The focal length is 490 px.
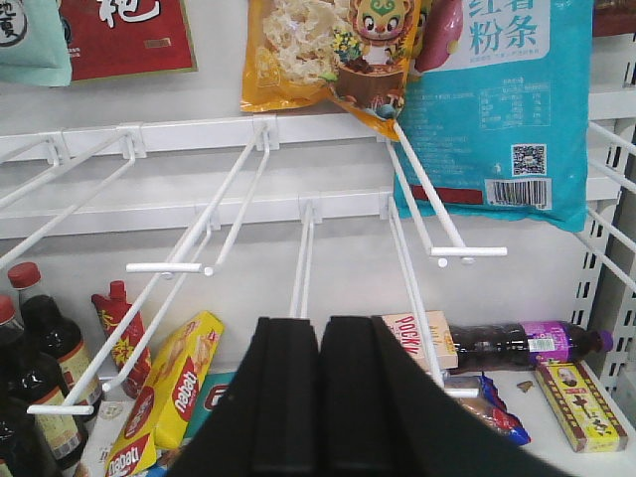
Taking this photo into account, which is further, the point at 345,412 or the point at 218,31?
the point at 218,31

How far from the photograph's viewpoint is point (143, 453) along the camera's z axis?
1.672ft

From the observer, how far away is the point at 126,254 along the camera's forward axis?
0.634m

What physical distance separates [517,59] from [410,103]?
100mm

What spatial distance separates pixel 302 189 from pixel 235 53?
173mm

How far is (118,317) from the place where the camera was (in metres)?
0.632

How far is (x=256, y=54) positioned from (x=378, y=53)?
0.129 meters

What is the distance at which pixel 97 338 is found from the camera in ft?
2.293

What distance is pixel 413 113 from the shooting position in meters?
0.474

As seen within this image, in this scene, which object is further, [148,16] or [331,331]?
[148,16]

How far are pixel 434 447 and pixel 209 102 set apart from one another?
1.712 feet

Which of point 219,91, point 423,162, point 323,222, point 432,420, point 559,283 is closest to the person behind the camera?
point 432,420

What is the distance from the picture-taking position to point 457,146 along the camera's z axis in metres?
0.465

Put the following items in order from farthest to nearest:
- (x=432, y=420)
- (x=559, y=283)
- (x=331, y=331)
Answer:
(x=559, y=283)
(x=331, y=331)
(x=432, y=420)

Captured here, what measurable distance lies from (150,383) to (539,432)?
0.483m

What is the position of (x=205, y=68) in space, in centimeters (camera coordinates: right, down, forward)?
(-12.5, -17.0, 52.4)

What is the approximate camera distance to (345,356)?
0.101m

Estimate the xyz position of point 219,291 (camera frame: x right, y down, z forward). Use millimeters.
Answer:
(-142, 92, 672)

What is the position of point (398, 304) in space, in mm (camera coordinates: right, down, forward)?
(109, 112, 687)

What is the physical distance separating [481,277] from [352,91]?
1.144 ft

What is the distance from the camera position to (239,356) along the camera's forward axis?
2.360 feet

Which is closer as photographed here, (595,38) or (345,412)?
(345,412)

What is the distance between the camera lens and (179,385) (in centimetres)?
56.5
